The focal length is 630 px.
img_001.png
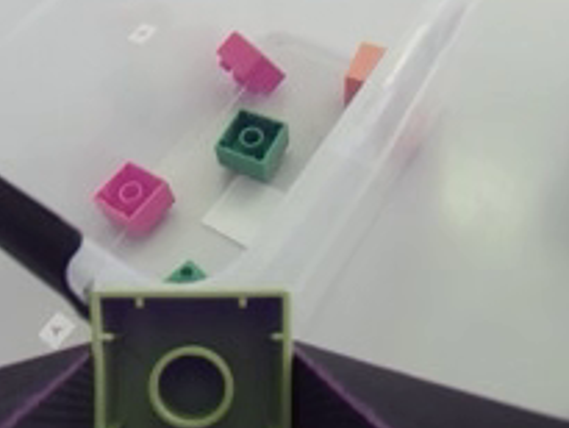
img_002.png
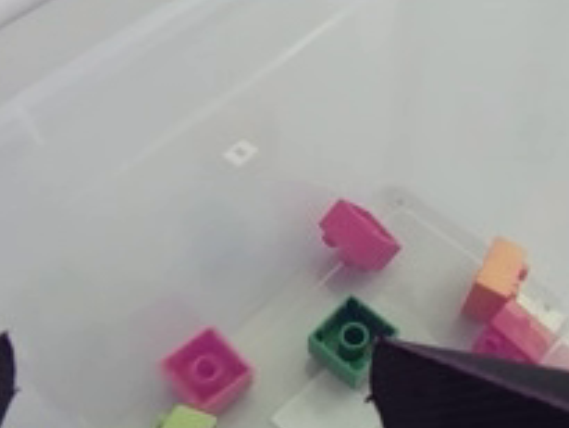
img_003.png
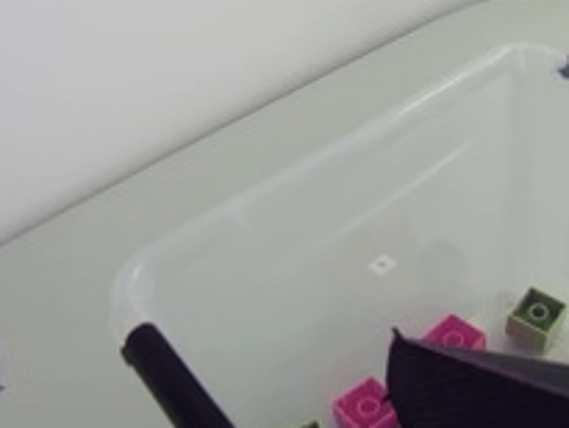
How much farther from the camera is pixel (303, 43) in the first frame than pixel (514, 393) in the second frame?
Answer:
36.1 cm
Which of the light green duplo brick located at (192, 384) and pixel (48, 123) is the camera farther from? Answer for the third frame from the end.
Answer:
pixel (48, 123)
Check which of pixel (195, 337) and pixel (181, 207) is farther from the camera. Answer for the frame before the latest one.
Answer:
pixel (195, 337)
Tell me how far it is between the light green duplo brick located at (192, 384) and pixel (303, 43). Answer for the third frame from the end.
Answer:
roughly 36.4 cm
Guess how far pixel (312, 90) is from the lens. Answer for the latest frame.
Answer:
roughly 69.6 cm
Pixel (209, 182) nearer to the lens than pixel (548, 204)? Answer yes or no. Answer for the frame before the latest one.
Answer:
yes
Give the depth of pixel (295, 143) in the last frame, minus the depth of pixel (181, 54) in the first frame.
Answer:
26.0 cm
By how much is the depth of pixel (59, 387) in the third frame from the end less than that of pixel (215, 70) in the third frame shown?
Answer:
56.7 cm
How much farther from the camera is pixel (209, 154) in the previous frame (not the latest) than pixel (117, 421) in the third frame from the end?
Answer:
14.7 cm
